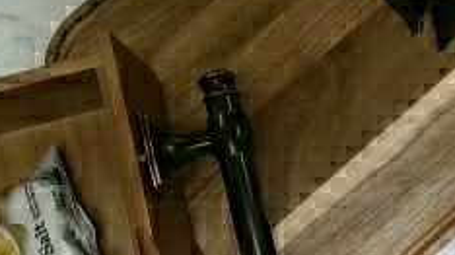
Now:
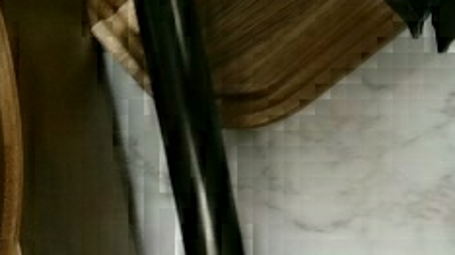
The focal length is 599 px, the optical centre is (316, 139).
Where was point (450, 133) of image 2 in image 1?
out of view
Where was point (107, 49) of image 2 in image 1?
out of view
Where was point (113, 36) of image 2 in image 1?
out of view
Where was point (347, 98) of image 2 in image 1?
out of view
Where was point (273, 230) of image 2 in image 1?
out of view
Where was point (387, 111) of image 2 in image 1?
out of view
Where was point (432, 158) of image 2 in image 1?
out of view
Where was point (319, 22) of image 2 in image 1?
out of view
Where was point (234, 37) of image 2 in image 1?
out of view
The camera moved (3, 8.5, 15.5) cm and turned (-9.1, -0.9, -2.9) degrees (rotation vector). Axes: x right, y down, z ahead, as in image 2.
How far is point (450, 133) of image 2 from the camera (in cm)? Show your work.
In image 1: out of view, so can't triangulate
Estimated depth ≈ 29.1 cm
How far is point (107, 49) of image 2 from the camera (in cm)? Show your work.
In image 1: out of view, so can't triangulate
Estimated depth ≈ 29.4 cm
